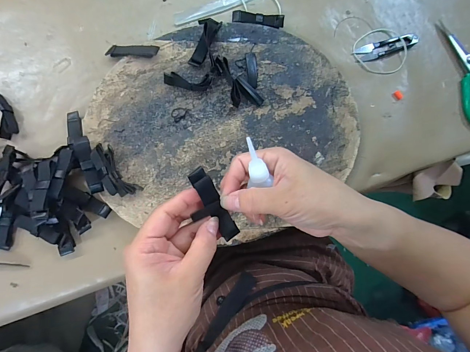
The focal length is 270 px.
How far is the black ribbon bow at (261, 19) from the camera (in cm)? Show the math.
Edge pixels: (232, 16), (283, 21)
Actual span: about 7.3 cm
Apparent span = sqrt((283 - 232)^2 + (21 - 16)^2) = 51 px
Depth = focal length * actual span / apparent span = 270 * 7.3 / 51 = 38.6 cm
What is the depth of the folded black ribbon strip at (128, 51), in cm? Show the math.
Edge pixels: (107, 50), (158, 51)
Actual span: about 6.6 cm
Apparent span = sqrt((158 - 107)^2 + (51 - 50)^2) = 51 px
Depth = focal length * actual span / apparent span = 270 * 6.6 / 51 = 34.9 cm
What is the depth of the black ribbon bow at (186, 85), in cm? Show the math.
Edge pixels: (163, 80), (211, 83)
Actual span: about 6.1 cm
Apparent span = sqrt((211 - 163)^2 + (83 - 80)^2) = 48 px
Depth = focal length * actual span / apparent span = 270 * 6.1 / 48 = 34.3 cm
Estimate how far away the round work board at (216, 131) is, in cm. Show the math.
Edge pixels: (88, 138), (345, 81)
Actual span: about 34.8 cm
Apparent span = sqrt((345 - 88)^2 + (138 - 81)^2) = 263 px
Depth = focal length * actual span / apparent span = 270 * 34.8 / 263 = 35.7 cm
